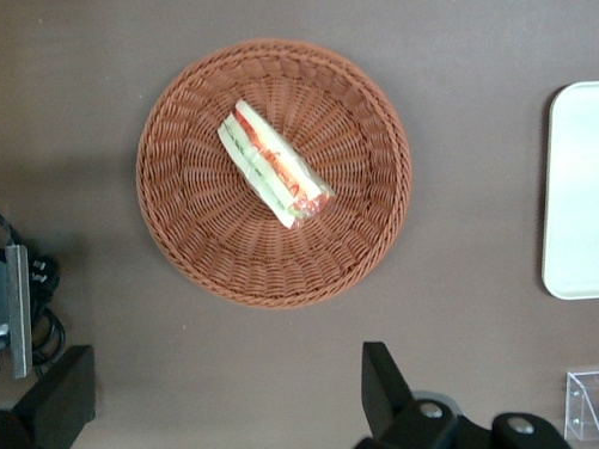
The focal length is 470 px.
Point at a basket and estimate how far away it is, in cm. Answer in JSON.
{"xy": [183, 223], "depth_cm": 53.8}
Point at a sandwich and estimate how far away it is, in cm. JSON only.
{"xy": [274, 166], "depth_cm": 45.2}
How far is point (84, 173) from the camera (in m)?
0.554
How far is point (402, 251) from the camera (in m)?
0.573
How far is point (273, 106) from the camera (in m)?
0.525
